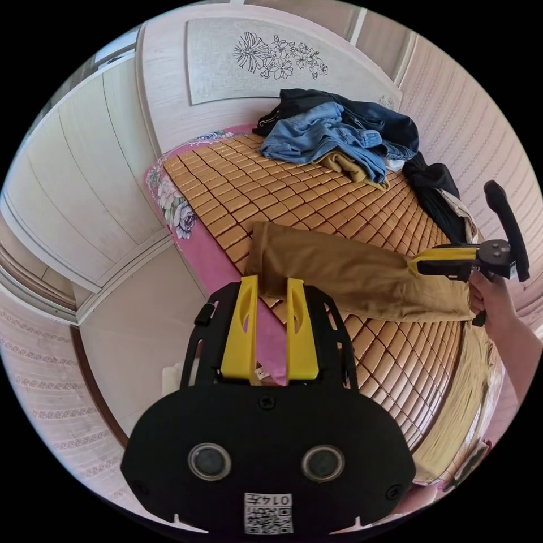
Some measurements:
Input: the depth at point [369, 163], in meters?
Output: 0.258
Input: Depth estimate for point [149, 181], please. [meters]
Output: 0.297
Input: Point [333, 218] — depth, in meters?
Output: 0.247
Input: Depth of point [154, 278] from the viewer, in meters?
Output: 0.725
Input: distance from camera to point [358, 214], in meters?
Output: 0.265
